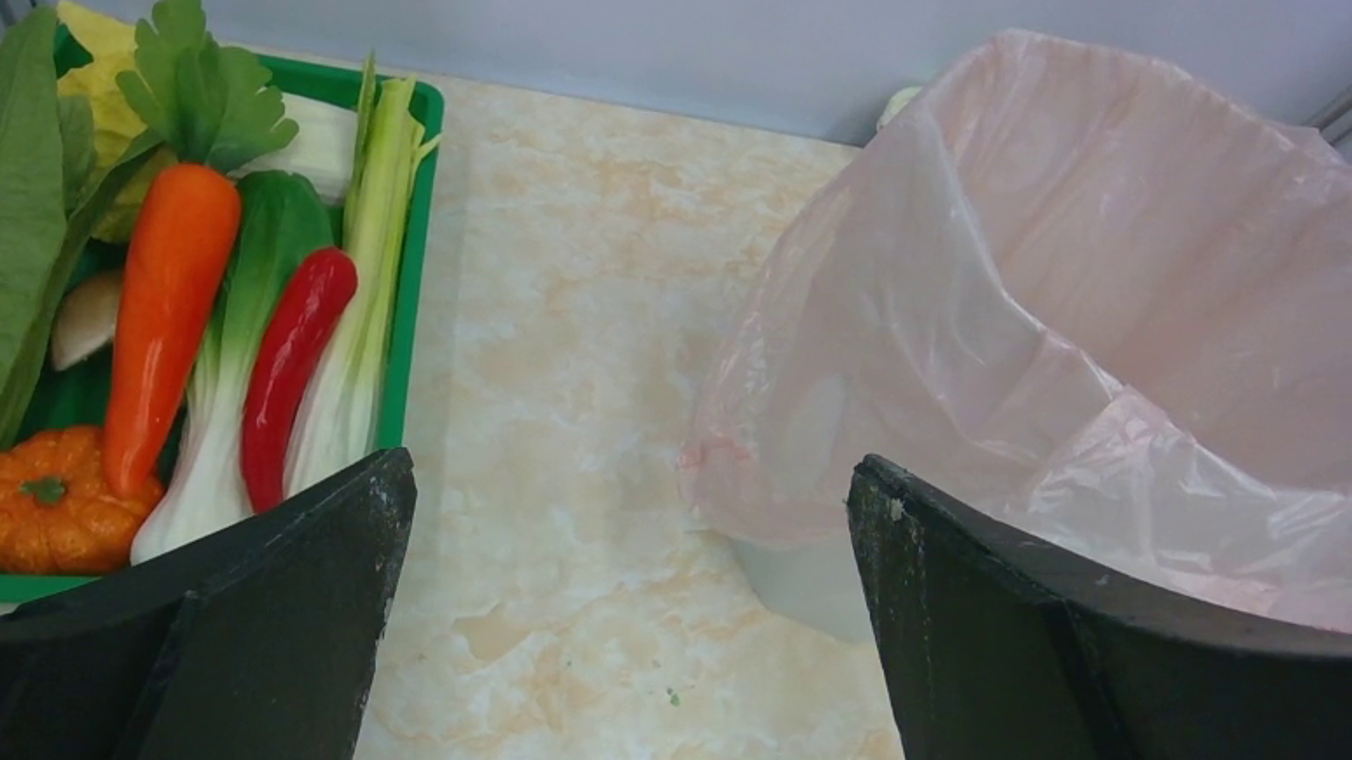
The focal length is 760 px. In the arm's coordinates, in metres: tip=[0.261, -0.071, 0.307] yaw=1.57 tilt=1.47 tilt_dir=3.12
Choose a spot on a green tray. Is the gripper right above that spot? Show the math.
Green tray: pixel (409, 254)
Where the gripper would land: (481, 726)
Offset right in the image: about -0.076 m
Offset up in the image: about 0.248 m
Image right, in the arm's axes = (cos(yaw), sin(yaw)) = (cos(1.57), sin(1.57)) = (0.001, 1.000)
Image up, in the arm's axes = (-sin(yaw), cos(yaw)) = (-1.000, 0.001)
Move = offset right * image right + offset up * image up = -0.076 * (0.001, 1.000) + 0.248 * (-1.000, 0.001) = (-0.248, -0.076) m
Goal = tip + move = (0.261, -0.071) + (-0.248, -0.076) = (0.013, -0.147) m
Distance to move = sqrt((-0.248)^2 + (-0.076)^2) = 0.259 m
Lined up (within 0.02 m)? 0.259 >= 0.02, so no
